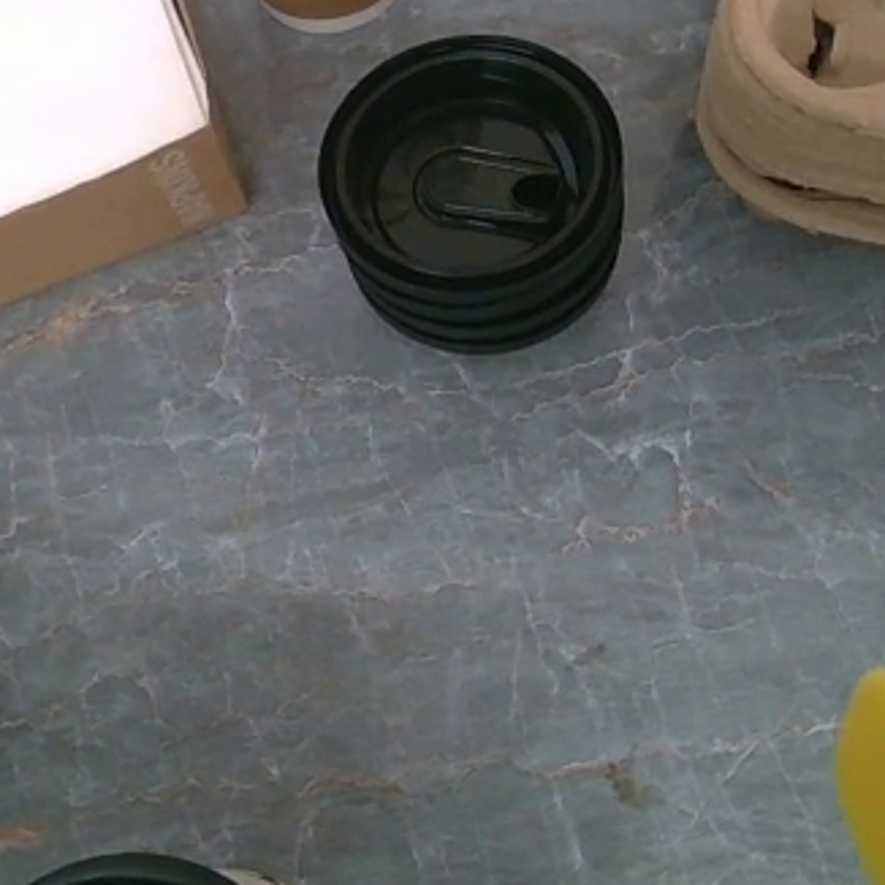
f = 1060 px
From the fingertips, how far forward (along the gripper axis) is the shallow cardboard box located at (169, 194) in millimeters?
275 mm
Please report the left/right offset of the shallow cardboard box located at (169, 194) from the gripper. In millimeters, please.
left 46 mm
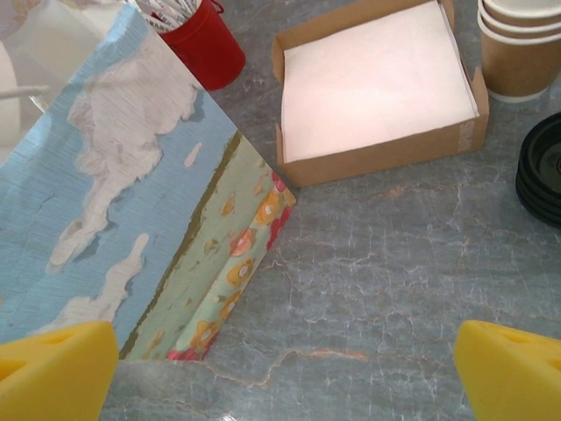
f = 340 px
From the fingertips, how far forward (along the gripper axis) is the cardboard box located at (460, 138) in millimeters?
255 mm
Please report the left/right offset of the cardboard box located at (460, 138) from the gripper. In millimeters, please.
right 169 mm
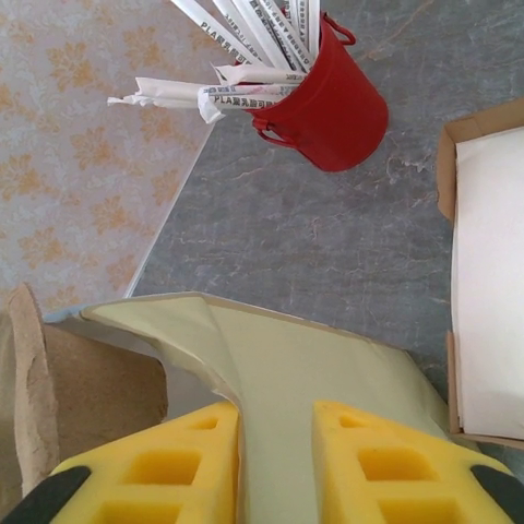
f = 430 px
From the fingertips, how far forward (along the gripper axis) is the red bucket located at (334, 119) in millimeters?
296 mm
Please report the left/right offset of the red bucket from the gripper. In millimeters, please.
right 47 mm
